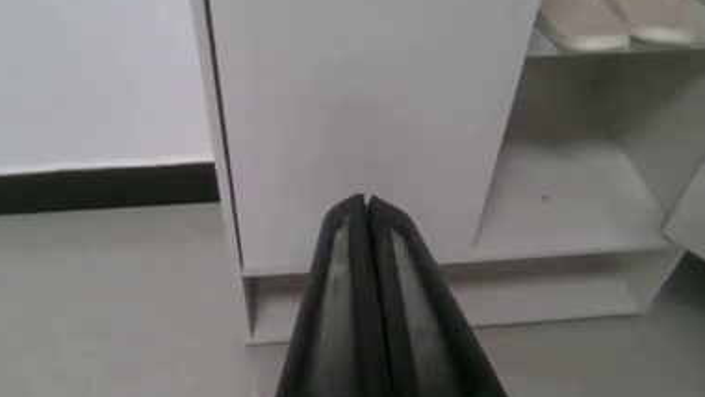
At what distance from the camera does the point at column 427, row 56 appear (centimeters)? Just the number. 41.7
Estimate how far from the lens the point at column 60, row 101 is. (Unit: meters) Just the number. 0.639
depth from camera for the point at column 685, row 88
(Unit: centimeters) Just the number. 56.7
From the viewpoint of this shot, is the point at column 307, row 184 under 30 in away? Yes
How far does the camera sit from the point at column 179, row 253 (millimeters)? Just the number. 687
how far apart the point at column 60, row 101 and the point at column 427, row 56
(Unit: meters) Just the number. 0.426
